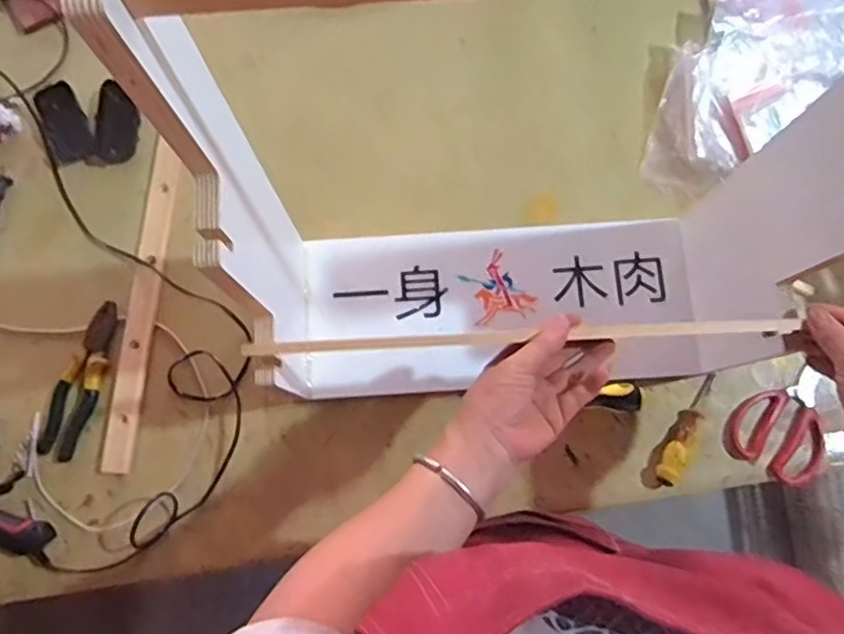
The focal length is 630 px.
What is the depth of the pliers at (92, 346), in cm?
74.6
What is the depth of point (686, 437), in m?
0.733
